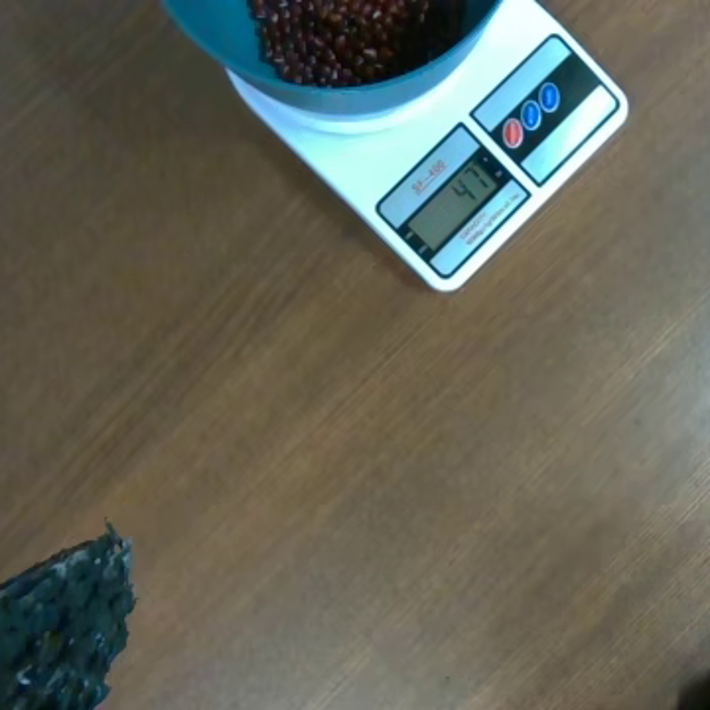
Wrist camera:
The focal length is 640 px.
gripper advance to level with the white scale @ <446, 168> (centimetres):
28.7
